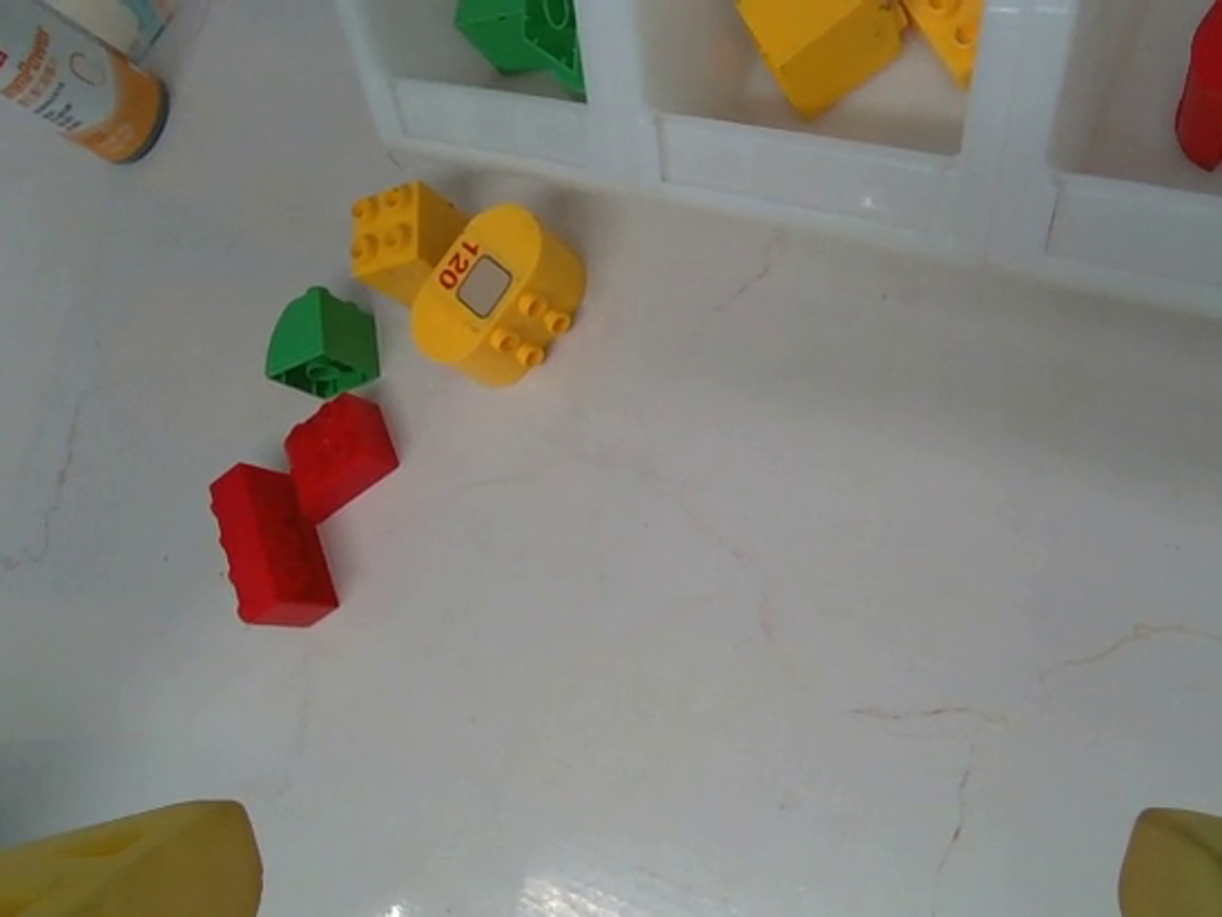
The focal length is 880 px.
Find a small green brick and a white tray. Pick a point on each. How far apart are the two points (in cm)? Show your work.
Small green brick: at (322, 351), depth ~ 33.6 cm
White tray: at (1051, 172), depth ~ 21.8 cm
Gap across the image ~ 23.1 cm
Depth gap = 33.6 - 21.8 = 11.8 cm
Distance = sqrt(gap across the image**2 + depth gap**2) = sqrt(23.1**2 + 11.8**2) = 25.9 cm
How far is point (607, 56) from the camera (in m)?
0.257
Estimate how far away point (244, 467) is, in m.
0.348
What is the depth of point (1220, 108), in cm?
21.8
